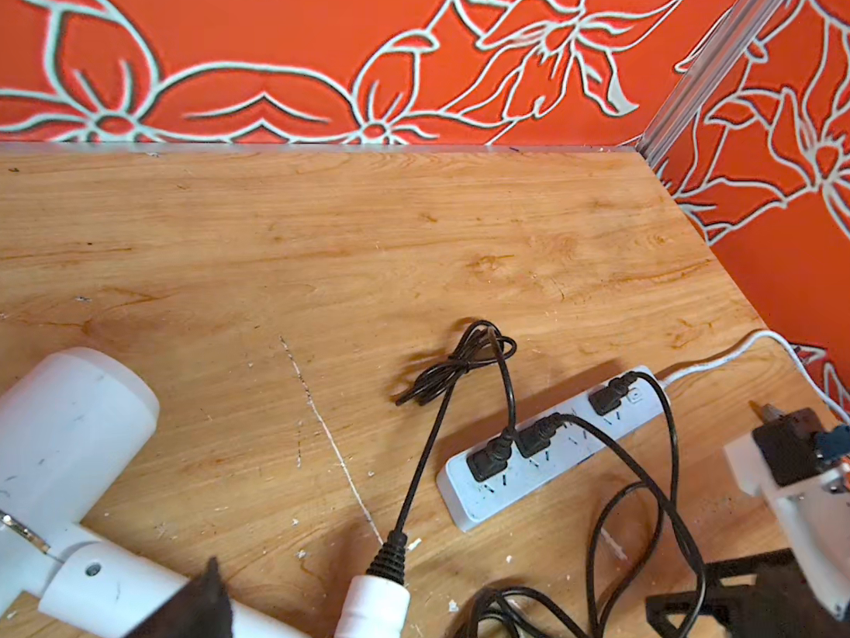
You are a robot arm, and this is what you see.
The distance separating the white power strip from the fingertips is 26.9 centimetres.
